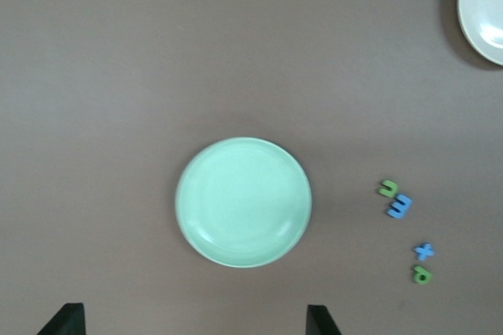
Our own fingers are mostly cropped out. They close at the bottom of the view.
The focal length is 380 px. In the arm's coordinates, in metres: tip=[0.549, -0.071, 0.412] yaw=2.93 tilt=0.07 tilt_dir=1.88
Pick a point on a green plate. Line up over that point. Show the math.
Green plate: pixel (242, 198)
Where the gripper would land: (203, 185)
Error right in the image ≈ 0.060 m
Error up in the image ≈ -0.022 m
Image right, in the arm's axes = (cos(yaw), sin(yaw)) = (cos(2.93), sin(2.93)) = (-0.978, 0.210)
Image up, in the arm's axes = (-sin(yaw), cos(yaw)) = (-0.210, -0.978)
Move = error right × image right + error up × image up = 0.060 × (-0.978, 0.210) + (-0.022) × (-0.210, -0.978) = (-0.054, 0.034) m
Goal = tip + move = (0.549, -0.071) + (-0.054, 0.034) = (0.495, -0.037) m
Distance to move = √((-0.054)² + 0.034²) = 0.064 m
Lined up to begin with (within 0.02 m)? 0.064 ≥ 0.02, so no
